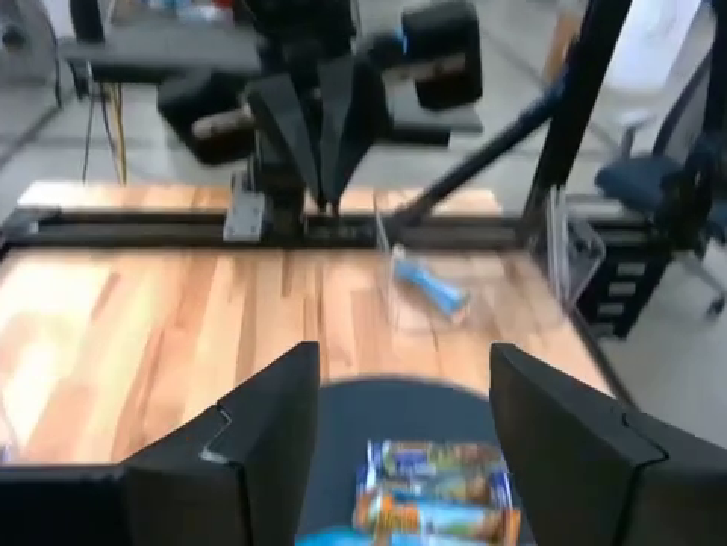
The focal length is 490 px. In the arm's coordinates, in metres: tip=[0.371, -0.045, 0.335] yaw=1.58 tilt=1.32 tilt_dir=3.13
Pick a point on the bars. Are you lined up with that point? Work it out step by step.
Bars: at (439, 486)
Going straight down, the gripper lands: below the image
Error right in the image ≈ 0.076 m
Error up in the image ≈ 0.158 m
Image right, in the arm's axes = (cos(yaw), sin(yaw)) = (cos(1.58), sin(1.58)) = (-0.009, 1.000)
Image up, in the arm's axes = (-sin(yaw), cos(yaw)) = (-1.000, -0.009)
Move = error right × image right + error up × image up = 0.076 × (-0.009, 1.000) + 0.158 × (-1.000, -0.009) = (-0.159, 0.075) m
New position = tip + move = (0.371, -0.045) + (-0.159, 0.075) = (0.212, 0.030) m
Distance to move = √((-0.159)² + 0.075²) = 0.176 m
Lined up (within 0.02 m)? 0.176 ≥ 0.02, so no
